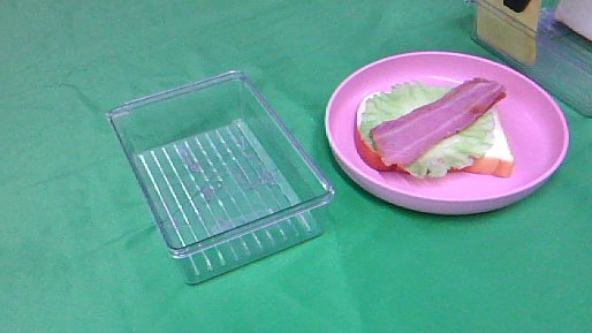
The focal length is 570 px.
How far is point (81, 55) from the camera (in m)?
0.661
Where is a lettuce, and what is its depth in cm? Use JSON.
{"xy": [455, 152], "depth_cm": 49.2}
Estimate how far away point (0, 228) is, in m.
0.490
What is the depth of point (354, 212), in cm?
48.5
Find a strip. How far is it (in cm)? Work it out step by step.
Pixel: (404, 137)
Edge pixels: (377, 152), (503, 90)
Apparent size = √((503 − 377)² + (152 − 90)²) = 140 px
Actual size ≈ 13.0 cm
Depth = focal length × actual size / apparent size = 570 × 13.0 / 140 = 52.9 cm
